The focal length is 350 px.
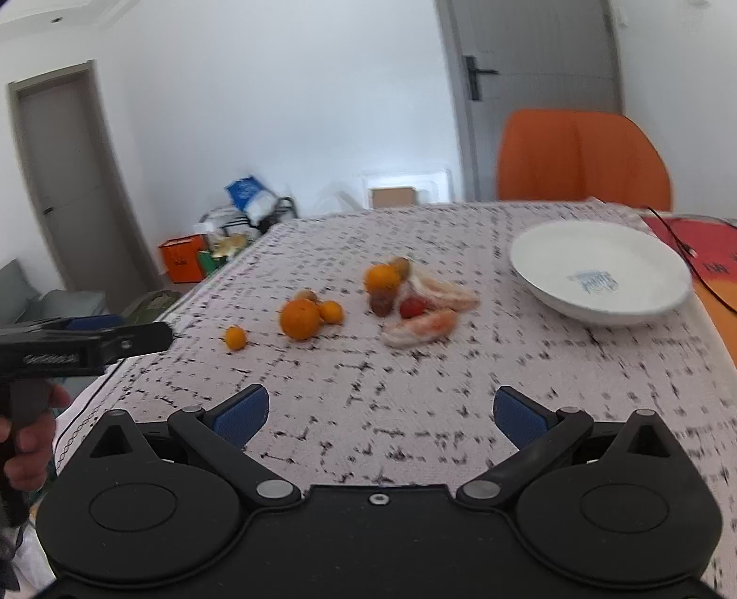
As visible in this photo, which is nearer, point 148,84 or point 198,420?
point 198,420

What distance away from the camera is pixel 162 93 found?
1862 millimetres

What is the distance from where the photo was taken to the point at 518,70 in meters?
1.324

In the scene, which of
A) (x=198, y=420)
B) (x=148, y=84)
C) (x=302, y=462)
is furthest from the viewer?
(x=148, y=84)

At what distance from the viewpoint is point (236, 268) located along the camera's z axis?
556 mm

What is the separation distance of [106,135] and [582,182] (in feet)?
9.981

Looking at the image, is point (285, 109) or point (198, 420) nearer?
point (198, 420)

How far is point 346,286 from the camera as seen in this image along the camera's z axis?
425mm

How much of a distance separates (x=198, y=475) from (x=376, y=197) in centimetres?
191.6

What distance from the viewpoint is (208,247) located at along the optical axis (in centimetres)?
226.5

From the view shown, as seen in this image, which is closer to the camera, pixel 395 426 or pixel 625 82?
pixel 395 426

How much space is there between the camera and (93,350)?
138mm

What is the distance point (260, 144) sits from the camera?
194.5cm

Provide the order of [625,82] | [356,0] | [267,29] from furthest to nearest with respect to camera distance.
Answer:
[267,29] > [356,0] > [625,82]

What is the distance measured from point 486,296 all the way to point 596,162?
2.214 feet

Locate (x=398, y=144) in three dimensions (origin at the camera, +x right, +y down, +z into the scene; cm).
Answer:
(15.3, -82.0, 173.8)

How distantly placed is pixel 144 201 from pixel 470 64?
2.557 metres

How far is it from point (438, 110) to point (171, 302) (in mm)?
2199

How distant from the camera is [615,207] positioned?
18.94 inches

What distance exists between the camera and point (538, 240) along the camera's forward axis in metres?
0.378

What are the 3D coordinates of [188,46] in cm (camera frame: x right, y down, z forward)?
(-119.4, -165.5, 164.0)

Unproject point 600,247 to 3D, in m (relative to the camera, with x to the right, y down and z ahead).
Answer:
(0.281, -0.064, 0.358)

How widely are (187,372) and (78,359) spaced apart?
21.4 cm
